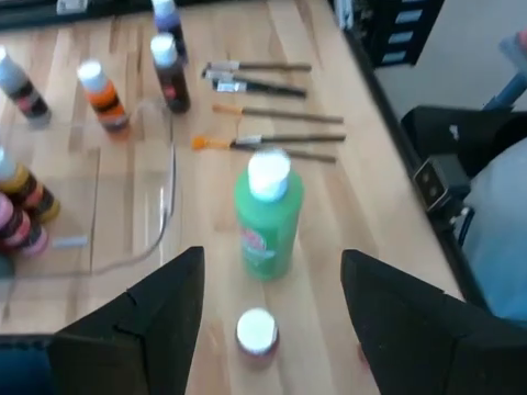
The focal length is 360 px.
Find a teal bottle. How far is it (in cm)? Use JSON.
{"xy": [268, 192], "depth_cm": 23.2}
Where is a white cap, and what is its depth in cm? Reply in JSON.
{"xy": [268, 165], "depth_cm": 23.2}
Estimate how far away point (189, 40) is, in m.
0.555
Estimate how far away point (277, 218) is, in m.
0.246
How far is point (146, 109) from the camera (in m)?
0.486
